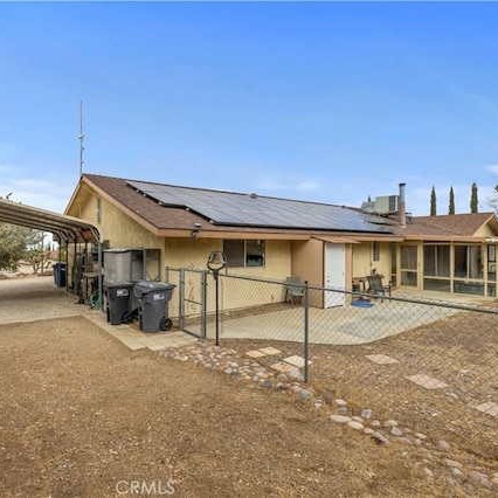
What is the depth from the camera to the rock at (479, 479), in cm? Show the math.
Opposite edges: (468, 474), (492, 483)
True span parallel to the image plane ≈ 20.4 cm
Apparent span = sqrt((492 - 468)^2 + (483 - 474)^2) = 26 px
Focal length ≈ 330 px
Depth = focal length * true span / apparent span = 330 * 20.4 / 26 = 258.9 cm
